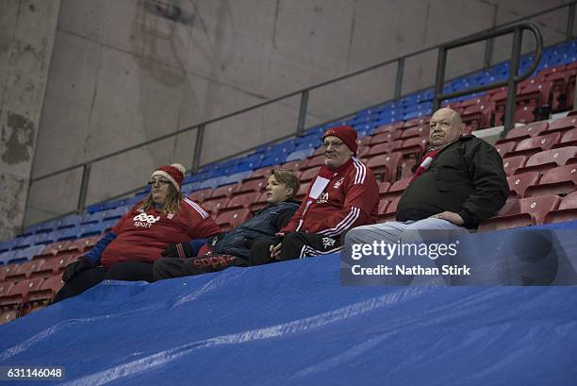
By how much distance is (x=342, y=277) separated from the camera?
26.7ft

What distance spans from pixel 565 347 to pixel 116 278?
6.12 meters

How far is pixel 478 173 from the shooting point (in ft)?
29.7

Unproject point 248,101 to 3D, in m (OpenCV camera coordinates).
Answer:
(-0.48, -1.11, 26.23)

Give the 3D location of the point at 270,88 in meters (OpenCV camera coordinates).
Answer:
(-0.22, -1.28, 26.53)

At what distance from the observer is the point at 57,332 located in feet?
33.6

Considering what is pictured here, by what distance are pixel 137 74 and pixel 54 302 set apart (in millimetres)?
12952

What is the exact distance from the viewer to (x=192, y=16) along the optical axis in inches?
1002

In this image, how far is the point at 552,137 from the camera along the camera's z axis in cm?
1236

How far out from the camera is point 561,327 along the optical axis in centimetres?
570

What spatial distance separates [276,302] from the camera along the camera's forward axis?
8.35 metres

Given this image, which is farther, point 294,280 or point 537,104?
point 537,104

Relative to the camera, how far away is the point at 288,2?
26.8m

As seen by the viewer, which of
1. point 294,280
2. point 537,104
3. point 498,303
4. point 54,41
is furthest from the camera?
point 54,41

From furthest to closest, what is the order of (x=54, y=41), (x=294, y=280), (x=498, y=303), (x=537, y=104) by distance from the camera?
(x=54, y=41), (x=537, y=104), (x=294, y=280), (x=498, y=303)

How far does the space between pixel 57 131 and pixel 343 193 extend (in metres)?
13.7

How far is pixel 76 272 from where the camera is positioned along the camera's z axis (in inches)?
469

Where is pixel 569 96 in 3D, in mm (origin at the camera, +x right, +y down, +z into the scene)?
(2252, -770, 17359)

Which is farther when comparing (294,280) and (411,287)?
(294,280)

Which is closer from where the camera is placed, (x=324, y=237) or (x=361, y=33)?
(x=324, y=237)

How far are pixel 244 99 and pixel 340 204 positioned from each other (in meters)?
16.0

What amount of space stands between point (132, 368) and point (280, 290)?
1105mm

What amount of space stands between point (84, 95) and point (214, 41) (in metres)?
2.33
